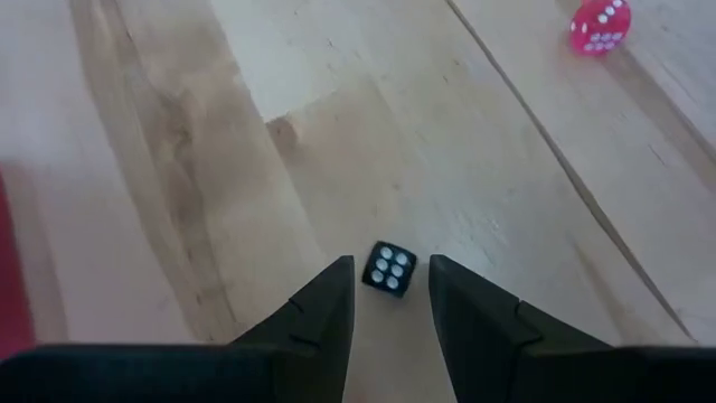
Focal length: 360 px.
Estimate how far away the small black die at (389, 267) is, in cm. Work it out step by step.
Physical size ~ 1.3 cm
Opposite edges: (381, 289), (398, 246)
Size in pixels = sqrt((398 - 381)**2 + (289 - 246)**2) = 46 px
Distance = focal length * physical size / size in pixels = 360 * 1.3 / 46 = 10.2 cm
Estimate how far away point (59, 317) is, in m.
0.120
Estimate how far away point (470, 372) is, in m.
0.078
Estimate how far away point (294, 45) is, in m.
0.142
